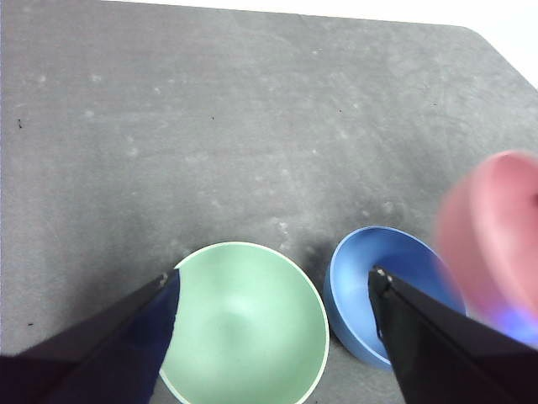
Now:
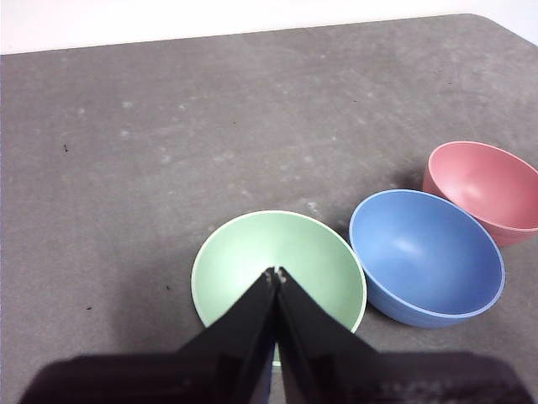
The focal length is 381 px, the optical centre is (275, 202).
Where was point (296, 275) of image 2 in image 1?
[257, 308]
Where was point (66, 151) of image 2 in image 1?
[20, 127]
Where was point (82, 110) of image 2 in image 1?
[43, 78]
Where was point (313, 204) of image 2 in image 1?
[284, 225]
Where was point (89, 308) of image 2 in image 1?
[30, 324]
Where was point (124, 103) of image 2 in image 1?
[93, 77]
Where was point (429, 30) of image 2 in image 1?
[423, 40]
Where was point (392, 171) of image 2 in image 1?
[367, 196]
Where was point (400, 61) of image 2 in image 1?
[391, 70]
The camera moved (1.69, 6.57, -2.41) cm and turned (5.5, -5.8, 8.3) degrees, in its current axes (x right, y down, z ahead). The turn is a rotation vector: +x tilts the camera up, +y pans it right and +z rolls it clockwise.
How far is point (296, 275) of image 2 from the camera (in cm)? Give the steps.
Same point in image 1: (257, 308)
Lens distortion: small
Without the rotation = (257, 308) rotated by (-5.5, 5.8, -8.3) degrees = (314, 348)
Shift in y = 348 − 275 = 73 px
Pixels from centre = 348 − 202 = 146 px
Depth = (focal length × move down − pixels from centre × move ahead) / shift = (381 × 6.57 − 146 × (-2.41)) / 73 = (2503.17 − (-351.86)) / 73 = 2855.03 / 73 = 39.1 cm
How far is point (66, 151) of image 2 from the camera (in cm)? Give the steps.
Same point in image 1: (20, 127)
Lens distortion: small
Without the rotation = (20, 127) rotated by (-5.5, 5.8, -8.3) degrees = (70, 200)
Shift in y = 200 − 151 = 49 px
Pixels from centre = 200 − 202 = -2 px
Depth = (focal length × move down − pixels from centre × move ahead) / shift = (381 × 6.57 − (-2) × (-2.41)) / 49 = (2503.17 − 4.82) / 49 = 2498.35 / 49 = 51.0 cm
